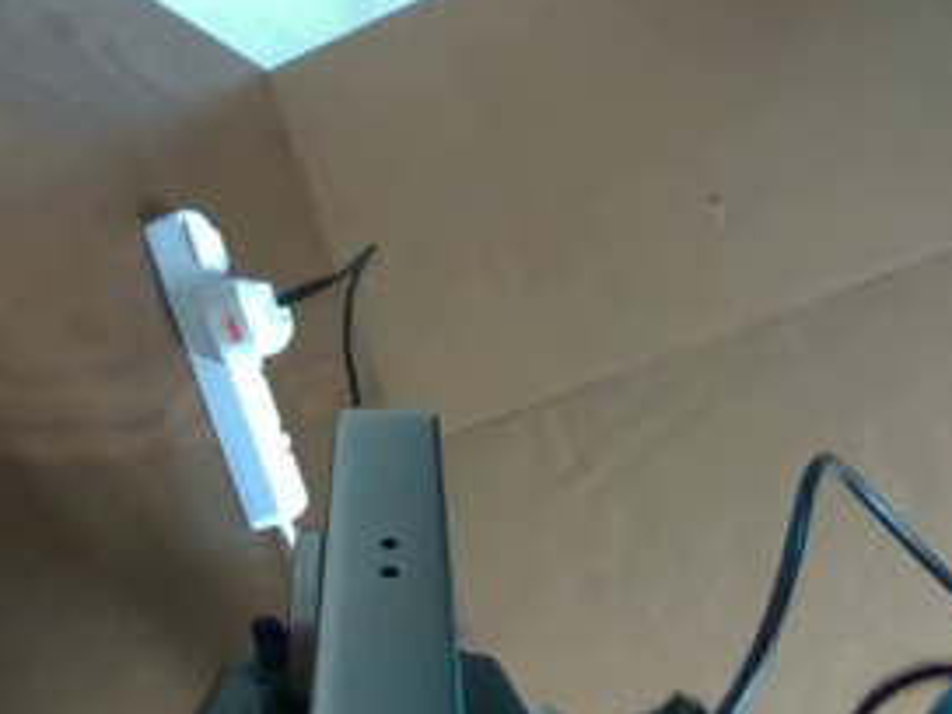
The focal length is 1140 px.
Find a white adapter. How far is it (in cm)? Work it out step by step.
Pixel: (236, 327)
Edges: (194, 212), (302, 508)
Size in the image = sqrt((302 - 194)**2 + (508 - 212)**2) = 315 px
Physical size ~ 20.6 cm
Distance = focal length * physical size / size in the image = 1140 * 20.6 / 315 = 74.6 cm
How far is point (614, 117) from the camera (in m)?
1.078
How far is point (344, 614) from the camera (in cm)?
8.6
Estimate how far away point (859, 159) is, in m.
1.018
